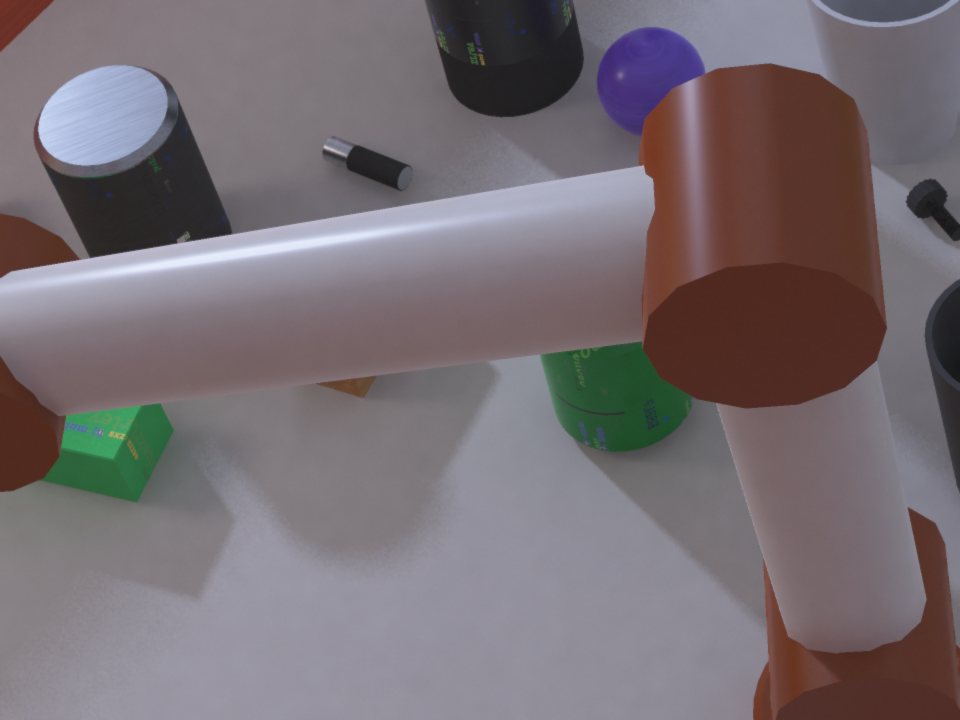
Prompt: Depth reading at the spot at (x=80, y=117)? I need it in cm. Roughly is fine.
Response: 114

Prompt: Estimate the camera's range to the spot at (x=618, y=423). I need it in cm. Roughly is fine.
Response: 107

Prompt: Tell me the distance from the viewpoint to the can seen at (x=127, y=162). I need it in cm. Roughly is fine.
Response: 112

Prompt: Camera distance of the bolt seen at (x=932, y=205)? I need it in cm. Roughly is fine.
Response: 114

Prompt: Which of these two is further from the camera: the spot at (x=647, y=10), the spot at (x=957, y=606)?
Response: spot at (x=647, y=10)

